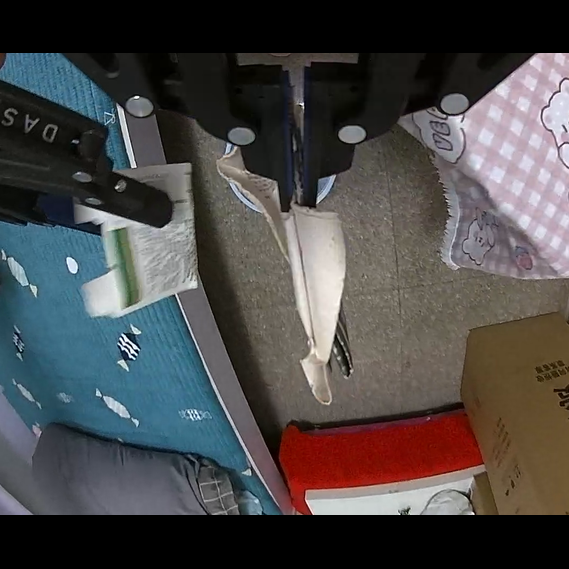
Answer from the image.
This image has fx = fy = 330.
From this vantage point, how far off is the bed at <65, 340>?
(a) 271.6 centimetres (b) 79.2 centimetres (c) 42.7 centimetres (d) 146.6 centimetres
(b)
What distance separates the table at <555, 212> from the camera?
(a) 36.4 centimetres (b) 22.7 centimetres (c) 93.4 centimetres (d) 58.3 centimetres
(b)
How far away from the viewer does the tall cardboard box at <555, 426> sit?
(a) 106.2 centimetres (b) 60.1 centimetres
(b)
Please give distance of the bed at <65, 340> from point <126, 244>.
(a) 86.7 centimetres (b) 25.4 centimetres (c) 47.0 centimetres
(a)
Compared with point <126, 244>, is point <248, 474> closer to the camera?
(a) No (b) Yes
(a)
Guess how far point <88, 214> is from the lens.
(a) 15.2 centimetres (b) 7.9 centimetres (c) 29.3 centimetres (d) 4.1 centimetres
(a)
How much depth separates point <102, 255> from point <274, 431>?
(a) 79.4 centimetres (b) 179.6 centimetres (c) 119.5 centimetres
(a)
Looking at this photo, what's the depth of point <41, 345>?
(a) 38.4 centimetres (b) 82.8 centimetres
(b)
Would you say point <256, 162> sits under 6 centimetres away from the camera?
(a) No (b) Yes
(a)
